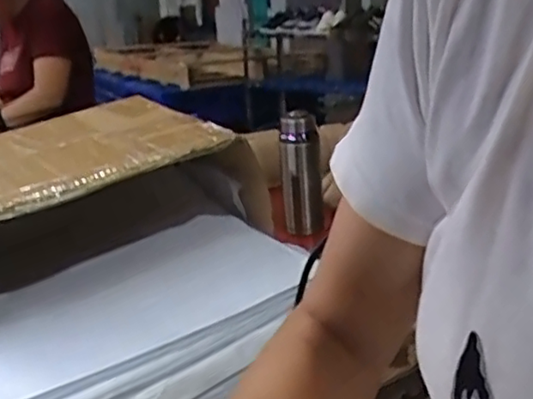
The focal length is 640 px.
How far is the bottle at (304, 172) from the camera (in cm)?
120.3
